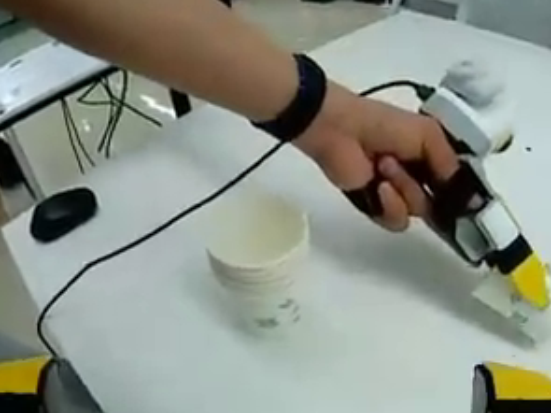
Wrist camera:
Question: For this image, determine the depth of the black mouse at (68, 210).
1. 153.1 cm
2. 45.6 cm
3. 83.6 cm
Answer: 2. 45.6 cm

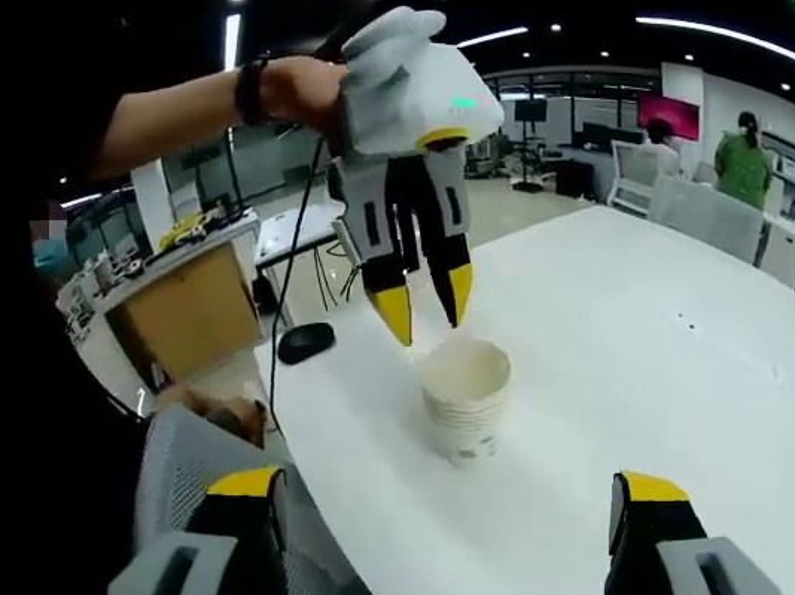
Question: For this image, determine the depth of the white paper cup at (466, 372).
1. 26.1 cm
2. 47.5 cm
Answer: 1. 26.1 cm

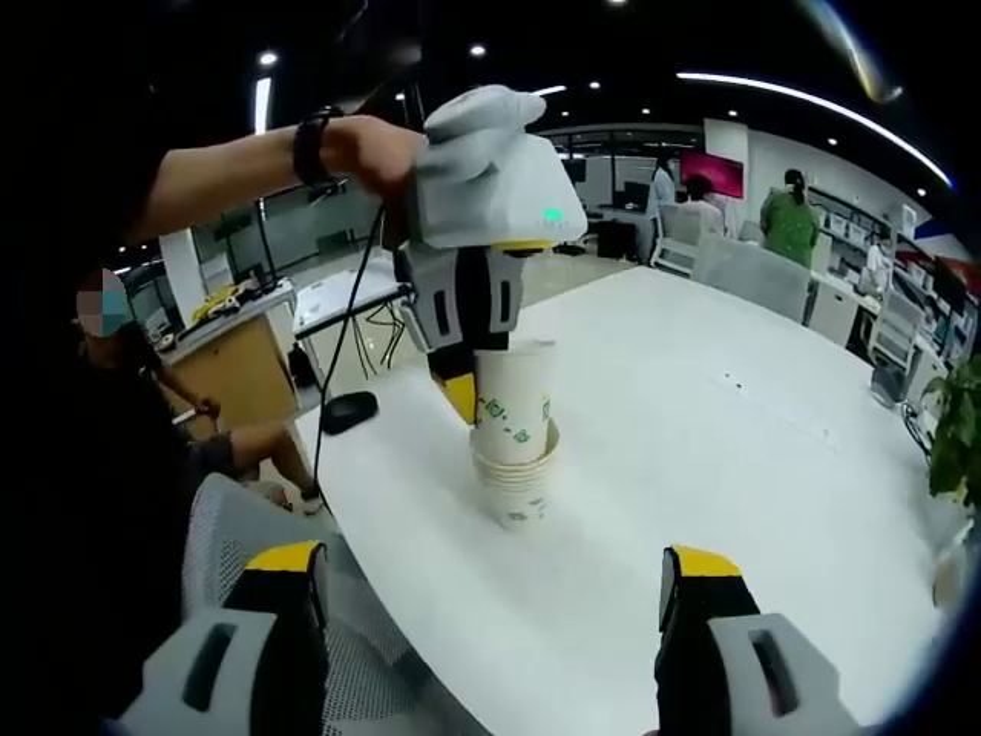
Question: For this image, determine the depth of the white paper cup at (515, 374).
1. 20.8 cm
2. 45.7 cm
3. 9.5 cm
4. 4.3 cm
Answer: 1. 20.8 cm

